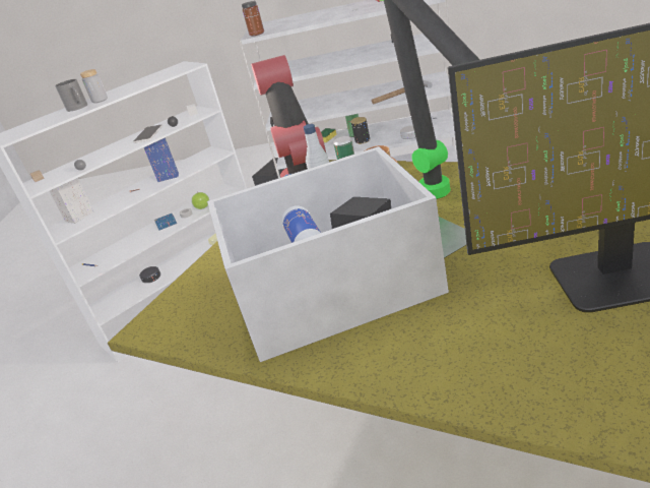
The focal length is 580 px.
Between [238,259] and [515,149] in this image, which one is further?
[238,259]

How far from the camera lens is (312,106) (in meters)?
2.761

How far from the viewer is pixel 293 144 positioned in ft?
5.516

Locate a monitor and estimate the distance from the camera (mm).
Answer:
(616,142), 956 mm

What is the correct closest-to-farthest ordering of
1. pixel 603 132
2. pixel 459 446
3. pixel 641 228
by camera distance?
1. pixel 603 132
2. pixel 641 228
3. pixel 459 446

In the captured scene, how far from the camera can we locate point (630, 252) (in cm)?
108.2

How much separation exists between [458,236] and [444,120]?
5.150 feet

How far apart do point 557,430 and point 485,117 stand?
492 mm

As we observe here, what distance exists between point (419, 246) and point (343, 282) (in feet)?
0.526

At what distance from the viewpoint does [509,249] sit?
4.127 ft

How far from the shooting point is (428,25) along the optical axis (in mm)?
1239

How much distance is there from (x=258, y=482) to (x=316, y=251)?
3.346ft

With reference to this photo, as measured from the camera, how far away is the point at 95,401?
7.355ft

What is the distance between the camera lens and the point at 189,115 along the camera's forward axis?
245.2 centimetres

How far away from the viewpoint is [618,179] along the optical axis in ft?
3.251

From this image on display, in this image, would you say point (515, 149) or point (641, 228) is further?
point (641, 228)

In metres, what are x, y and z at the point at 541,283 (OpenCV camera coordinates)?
(0.429, 0.077, 1.140)

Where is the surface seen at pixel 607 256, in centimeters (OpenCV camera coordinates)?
(53.5, 2.4, 108.5)
